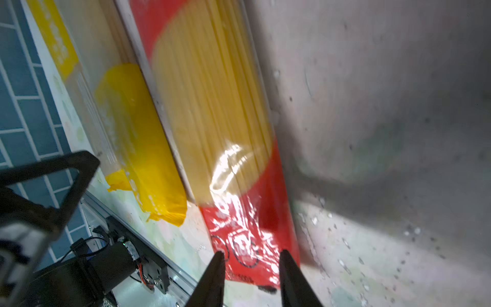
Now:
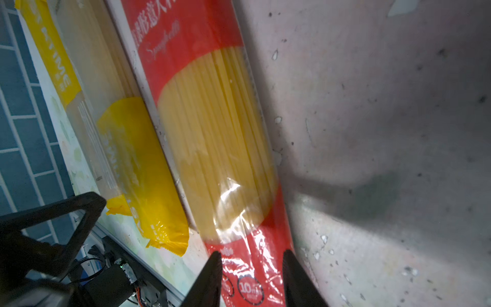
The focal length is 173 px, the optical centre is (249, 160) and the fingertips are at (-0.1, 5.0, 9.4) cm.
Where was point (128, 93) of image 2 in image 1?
[124, 59]
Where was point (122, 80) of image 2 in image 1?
[117, 44]
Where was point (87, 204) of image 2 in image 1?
[79, 163]
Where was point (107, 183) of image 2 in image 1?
[107, 158]
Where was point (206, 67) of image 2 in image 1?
[198, 11]
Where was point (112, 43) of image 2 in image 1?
[105, 4]
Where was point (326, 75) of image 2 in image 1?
[327, 16]
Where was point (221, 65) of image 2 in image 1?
[214, 7]
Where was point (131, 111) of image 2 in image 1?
[127, 78]
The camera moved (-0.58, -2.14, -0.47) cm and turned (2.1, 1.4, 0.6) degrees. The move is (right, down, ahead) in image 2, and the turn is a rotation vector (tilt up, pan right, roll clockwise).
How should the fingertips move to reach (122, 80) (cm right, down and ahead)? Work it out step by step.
Match in image 1: (117, 44)
Lens distortion: small, but non-square pixels can throw off triangulation
Depth by eye: about 17.0 cm
Right of the camera: about -12.5 cm
Down from the camera: about -7.4 cm
Offset = (right, down, depth) - fingertips = (-12.5, -7.4, 17.0) - (-0.1, 5.0, 9.4) = (-12.4, -12.4, 7.6) cm
If I closed now, would that point be between the fingertips? no
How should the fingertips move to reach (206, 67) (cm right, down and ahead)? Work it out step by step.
Match in image 1: (198, 11)
Lens distortion: small
Without the rotation = (198, 11) rotated by (-2.1, -1.4, -0.6) degrees = (193, 21)
Shift in y = 21 - 67 = -46 px
Pixels from centre = 21 - 160 = -139 px
Depth = (focal length * move down - pixels from centre * move ahead) / shift = (173 * (-2.14) - (-139) * (-0.47)) / (-46) = (-370.22 - 65.33) / (-46) = -435.55 / (-46) = 9.5 cm
Right of the camera: about -2.4 cm
Down from the camera: about -4.7 cm
Offset = (right, down, depth) - fingertips = (-2.4, -4.7, 9.5) - (-0.1, 5.0, 9.4) = (-2.3, -9.7, 0.1) cm
If I closed now, would that point be between the fingertips? no
